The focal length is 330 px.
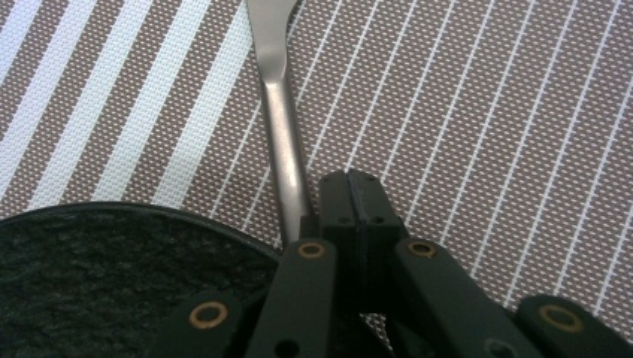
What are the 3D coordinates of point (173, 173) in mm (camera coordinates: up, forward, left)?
(2, 118, 52)

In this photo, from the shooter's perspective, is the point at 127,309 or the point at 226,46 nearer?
the point at 127,309

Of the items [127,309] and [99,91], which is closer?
[127,309]

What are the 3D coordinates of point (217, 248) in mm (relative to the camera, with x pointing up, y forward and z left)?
(-20, 91, 28)

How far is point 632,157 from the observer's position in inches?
4.10

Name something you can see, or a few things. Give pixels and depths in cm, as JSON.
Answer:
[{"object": "metal utensil", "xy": [279, 124], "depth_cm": 11.3}]

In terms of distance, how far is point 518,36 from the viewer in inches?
4.38

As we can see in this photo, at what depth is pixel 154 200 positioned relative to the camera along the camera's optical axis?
11.8 cm

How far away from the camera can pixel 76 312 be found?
10.2 cm

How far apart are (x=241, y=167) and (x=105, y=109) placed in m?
0.059

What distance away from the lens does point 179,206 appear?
11.6cm

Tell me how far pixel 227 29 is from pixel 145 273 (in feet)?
0.297

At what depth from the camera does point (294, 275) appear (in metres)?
0.062

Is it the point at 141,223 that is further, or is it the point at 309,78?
the point at 309,78

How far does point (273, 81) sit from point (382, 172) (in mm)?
50

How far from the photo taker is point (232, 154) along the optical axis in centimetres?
11.7

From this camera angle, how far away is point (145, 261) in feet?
0.317

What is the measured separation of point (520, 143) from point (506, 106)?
0.013 m
